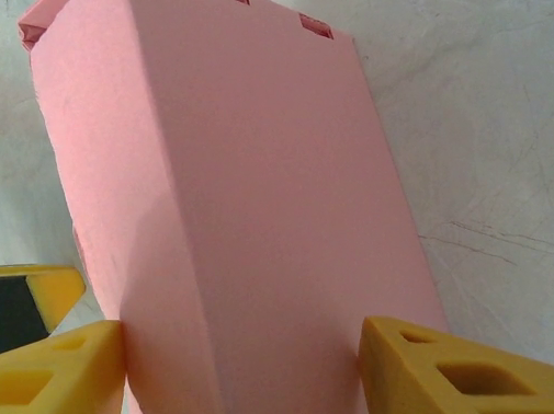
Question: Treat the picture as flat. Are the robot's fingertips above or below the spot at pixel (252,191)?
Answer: below

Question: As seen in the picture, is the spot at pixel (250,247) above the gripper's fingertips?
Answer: yes

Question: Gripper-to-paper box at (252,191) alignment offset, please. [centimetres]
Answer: 0.2 right, then 3.1 up

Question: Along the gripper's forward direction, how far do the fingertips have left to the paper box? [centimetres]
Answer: 1.1

